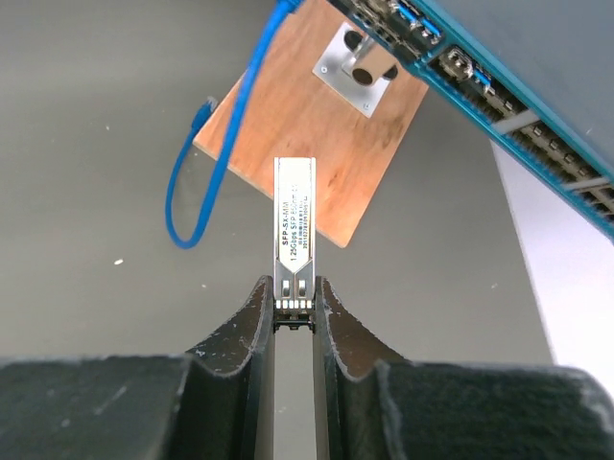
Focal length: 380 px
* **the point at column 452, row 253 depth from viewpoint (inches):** 22
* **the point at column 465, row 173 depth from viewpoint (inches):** 23
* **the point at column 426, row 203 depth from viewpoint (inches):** 22
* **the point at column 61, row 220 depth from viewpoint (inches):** 14
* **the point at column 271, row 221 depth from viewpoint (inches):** 18
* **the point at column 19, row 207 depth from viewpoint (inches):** 14
